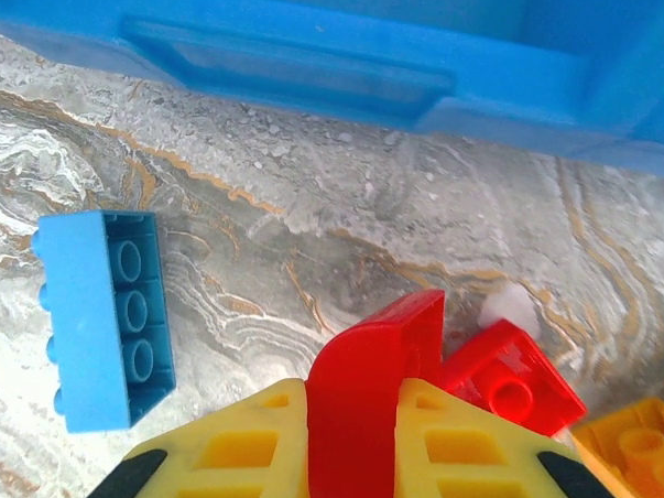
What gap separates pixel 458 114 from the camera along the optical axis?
0.096 meters

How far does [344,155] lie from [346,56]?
0.057 m

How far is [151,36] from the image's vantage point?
9.5 cm

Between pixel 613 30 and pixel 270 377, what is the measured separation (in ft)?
0.450

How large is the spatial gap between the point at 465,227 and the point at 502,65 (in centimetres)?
6.6

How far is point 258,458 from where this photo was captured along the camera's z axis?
0.068 metres

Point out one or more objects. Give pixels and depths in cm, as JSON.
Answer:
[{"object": "curved red lego", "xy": [374, 382], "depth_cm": 7.7}, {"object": "blue bin", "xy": [318, 69], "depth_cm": 9.4}]

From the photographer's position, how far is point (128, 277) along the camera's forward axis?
0.138m

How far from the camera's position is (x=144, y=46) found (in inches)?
3.88

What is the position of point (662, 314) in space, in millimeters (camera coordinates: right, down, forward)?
(113, 22, 144)

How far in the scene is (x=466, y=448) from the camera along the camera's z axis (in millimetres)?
65

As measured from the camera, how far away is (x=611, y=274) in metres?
0.144

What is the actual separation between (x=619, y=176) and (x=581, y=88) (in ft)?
0.233

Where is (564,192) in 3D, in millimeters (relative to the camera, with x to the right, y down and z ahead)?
(79, -19, 143)

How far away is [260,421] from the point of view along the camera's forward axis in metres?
0.073

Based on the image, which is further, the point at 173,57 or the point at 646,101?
the point at 173,57

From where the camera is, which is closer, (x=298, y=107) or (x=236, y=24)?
(x=236, y=24)

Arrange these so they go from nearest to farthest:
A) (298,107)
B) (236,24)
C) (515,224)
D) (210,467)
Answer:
(210,467) < (236,24) < (298,107) < (515,224)
